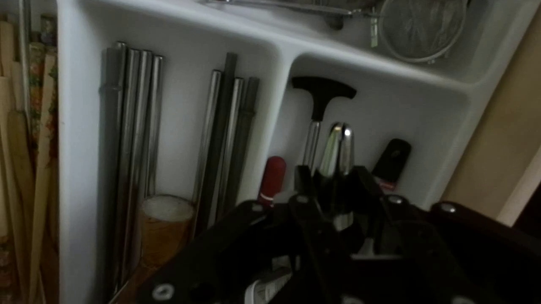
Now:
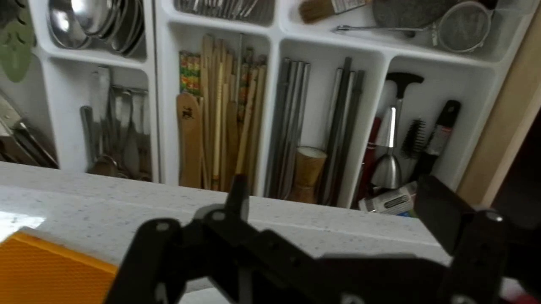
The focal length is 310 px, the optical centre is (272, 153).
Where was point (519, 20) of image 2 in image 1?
[516, 10]
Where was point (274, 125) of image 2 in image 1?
[104, 157]
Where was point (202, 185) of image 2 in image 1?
out of view
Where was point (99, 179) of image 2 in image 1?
out of view
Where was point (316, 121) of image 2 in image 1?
[182, 155]
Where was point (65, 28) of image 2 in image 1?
out of view
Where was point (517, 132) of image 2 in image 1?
[504, 211]
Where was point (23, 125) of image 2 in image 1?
out of view
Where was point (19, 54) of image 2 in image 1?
out of view
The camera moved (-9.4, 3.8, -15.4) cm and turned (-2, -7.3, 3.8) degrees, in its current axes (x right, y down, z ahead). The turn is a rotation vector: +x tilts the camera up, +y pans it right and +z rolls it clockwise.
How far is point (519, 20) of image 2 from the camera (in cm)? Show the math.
Same point in image 1: (516, 10)
Lens distortion: small
Without the rotation = (516, 10) rotated by (2, 7.3, -3.8) degrees = (581, -41)
Disparity in x = 581 - 519 = 62 px
Pixels from centre = 581 - 272 = 309 px
Depth = (focal length * move right - pixels from centre * move ahead) / disparity = (310 * (-9.4) - 309 * (-15.4)) / 62 = (-2914 - (-4758.6)) / 62 = 1844.6 / 62 = 29.8 cm
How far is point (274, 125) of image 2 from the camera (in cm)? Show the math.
Same point in image 1: (104, 157)
Lens distortion: small
Without the rotation = (104, 157) rotated by (2, 7.3, -3.8) degrees = (152, 155)
Disparity in x = 152 - 274 = -122 px
Pixels from centre = 152 - 272 = -120 px
Depth = (focal length * move right - pixels from centre * move ahead) / disparity = (310 * (-9.4) - (-120) * (-15.4)) / (-122) = (-2914 - 1848) / (-122) = -4762 / (-122) = 39.0 cm
